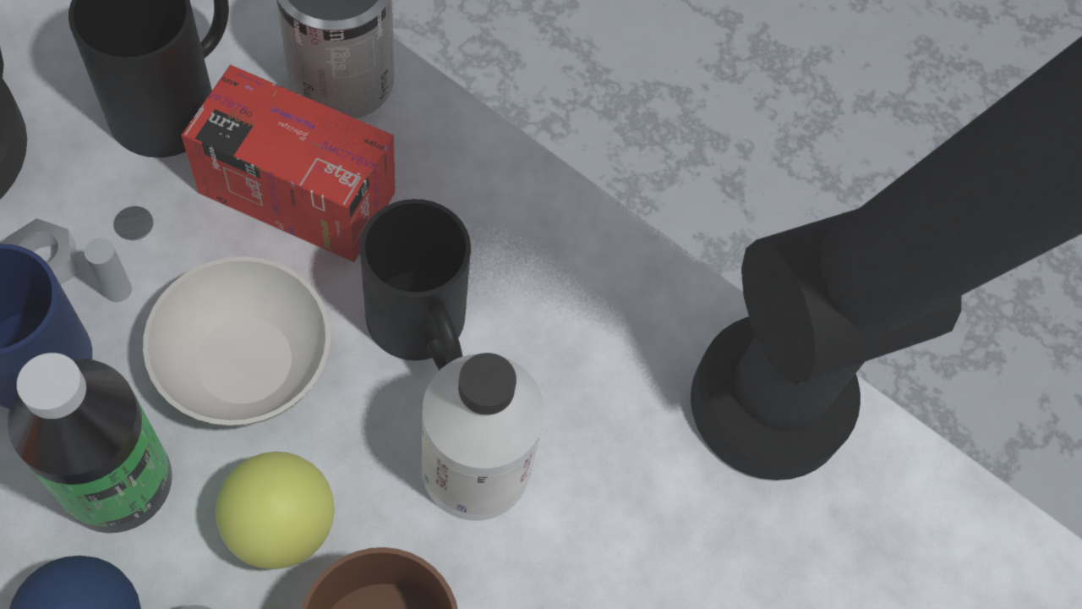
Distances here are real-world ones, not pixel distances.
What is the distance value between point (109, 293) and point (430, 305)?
217 mm

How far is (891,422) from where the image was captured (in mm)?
836

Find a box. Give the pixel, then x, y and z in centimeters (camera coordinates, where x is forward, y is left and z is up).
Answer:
(290, 161), at (79.5, 15.6, 8.8)

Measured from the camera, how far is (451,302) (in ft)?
2.518

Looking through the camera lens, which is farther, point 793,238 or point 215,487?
point 215,487

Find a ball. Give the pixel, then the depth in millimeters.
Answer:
(275,510), 708 millimeters

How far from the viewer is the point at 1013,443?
1691mm

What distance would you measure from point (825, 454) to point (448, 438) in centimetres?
24.6

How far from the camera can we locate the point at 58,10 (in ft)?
3.007

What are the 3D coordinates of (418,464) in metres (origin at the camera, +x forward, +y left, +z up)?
(0.795, 0.076, -0.099)

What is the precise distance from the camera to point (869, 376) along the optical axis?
5.623 ft

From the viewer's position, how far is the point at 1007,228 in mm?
488

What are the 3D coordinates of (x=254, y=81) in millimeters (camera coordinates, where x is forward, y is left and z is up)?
(818, 183, 142)

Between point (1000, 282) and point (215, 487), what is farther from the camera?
point (1000, 282)

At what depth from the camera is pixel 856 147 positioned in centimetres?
187.1

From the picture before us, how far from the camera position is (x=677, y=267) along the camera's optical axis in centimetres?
87.1

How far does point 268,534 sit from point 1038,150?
17.90 inches

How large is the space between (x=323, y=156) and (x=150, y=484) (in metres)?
0.224

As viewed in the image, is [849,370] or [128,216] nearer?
[849,370]
